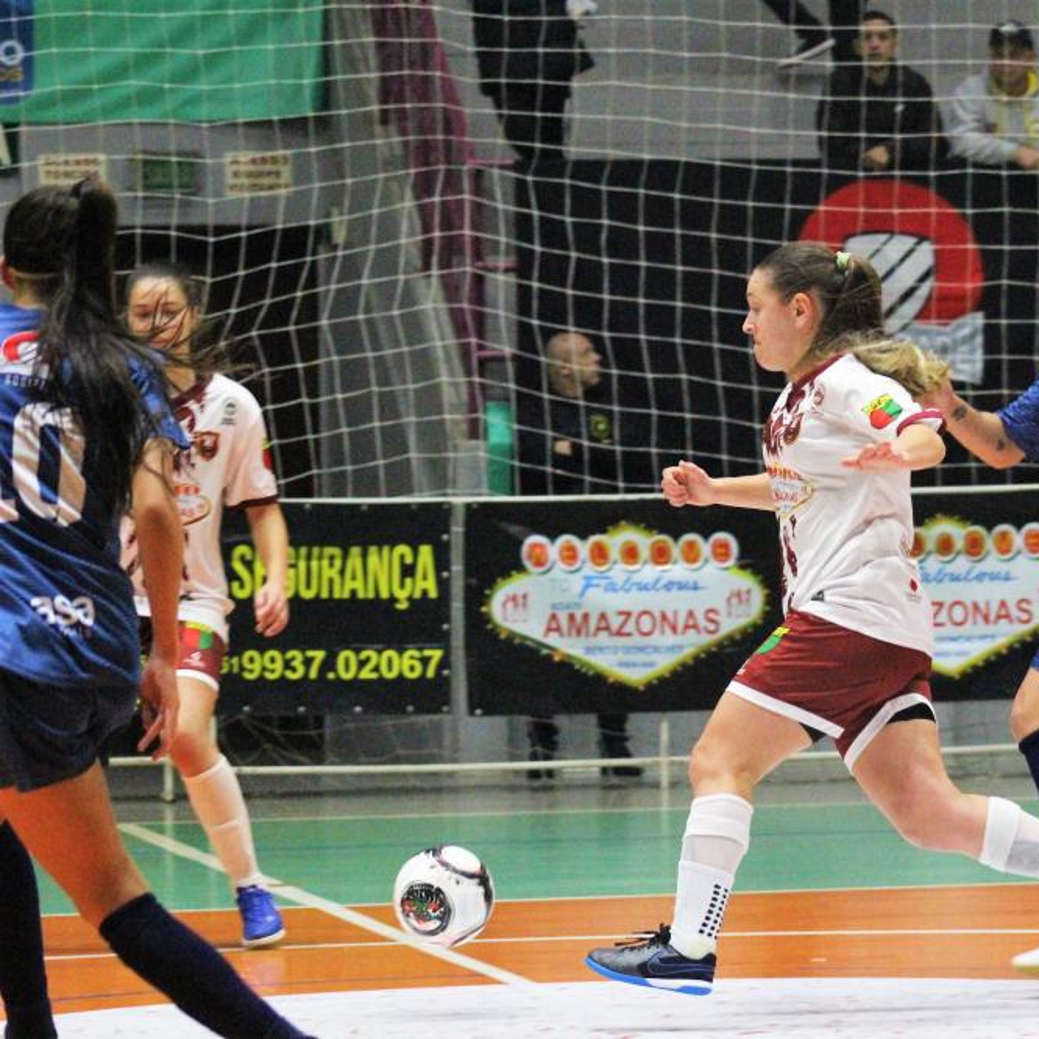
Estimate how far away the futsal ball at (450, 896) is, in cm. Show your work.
Edge pixels: (446, 844), (446, 948)
Physical span ≈ 22.2 cm
Span in the image = 948 - 844 = 104 px
Focal length ≈ 4480 px
Depth = focal length * physical span / span in the image = 4480 * 22.2 / 104 = 956.3 cm
